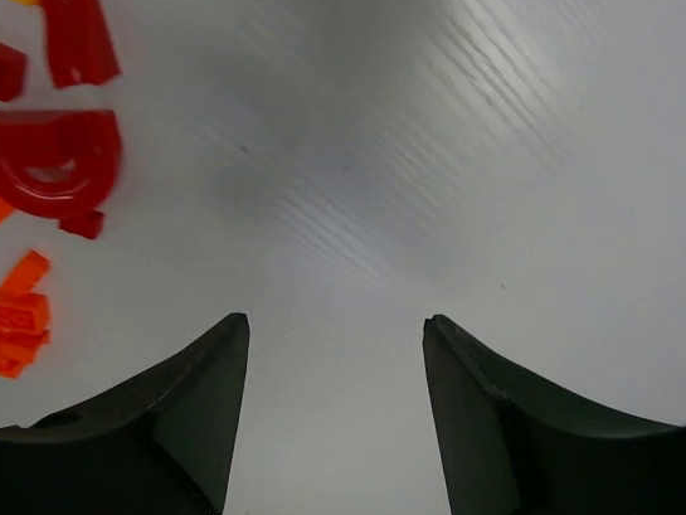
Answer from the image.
Determine whether the surface at (655, 365) is positioned farther from the camera than the surface at (626, 108). -> yes
Give me the depth of the surface at (444, 322). (in inches) Use a full sentence. -> The camera sees the surface at (444, 322) at a depth of 5.2 inches.
How far away does the red curved lego at (47, 165) sit from the point where this was shot, in inches? Use a full sentence. -> Along the camera's viewing axis, the red curved lego at (47, 165) is 7.2 inches out.
Please identify which of the surface at (173, 364) and the surface at (407, 252) is nearest the camera. Use a full sentence. -> Measured from the camera, the closer of the surface at (173, 364) and the surface at (407, 252) is the surface at (173, 364).
Depth reading at the surface at (399, 58), in inches? Use a full sentence. -> In this image, the depth of the surface at (399, 58) is roughly 6.8 inches.
How far is the surface at (471, 20) from me, looking through this camera, in inches? Use a full sentence. -> From the lens, the surface at (471, 20) is about 6.6 inches away.
How far is the surface at (173, 364) from the red curved lego at (47, 165), in inches? Use a full sentence. -> A string stretched from the surface at (173, 364) to the red curved lego at (47, 165) would measure 4.8 inches.
I need the actual distance from the surface at (655, 365) to the surface at (626, 108), not the on-screen one. (in inches) Use a full sentence. -> Going straight from the surface at (655, 365) to the surface at (626, 108) covers 5.5 inches.
